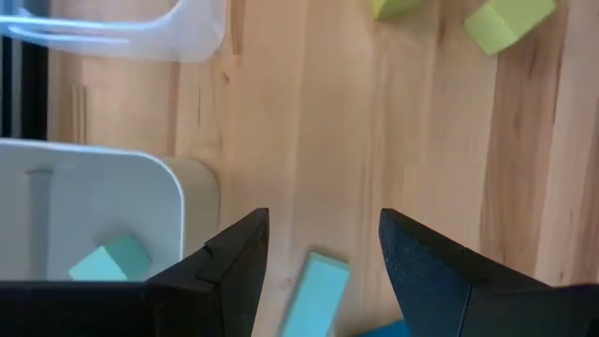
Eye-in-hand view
delta to the pale teal bar at (316, 293) (gripper frame) - 0 millimeters left / 93 millimeters down / 69 millimeters forward
tool tip to the translucent white rectangular bin at (102, 200) - 184 millimeters
